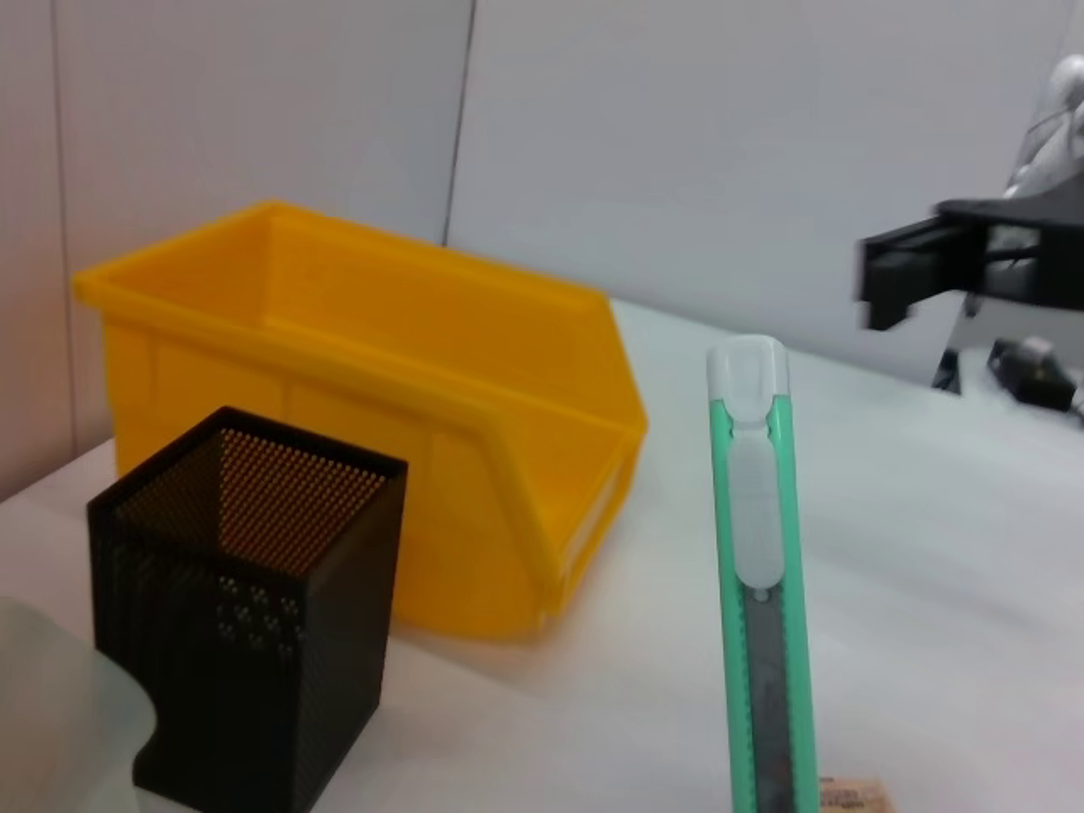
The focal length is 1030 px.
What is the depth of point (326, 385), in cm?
39.0
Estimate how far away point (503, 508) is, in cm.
38.8
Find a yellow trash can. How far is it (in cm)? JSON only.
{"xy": [375, 422], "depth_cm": 39.1}
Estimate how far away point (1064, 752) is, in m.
0.437
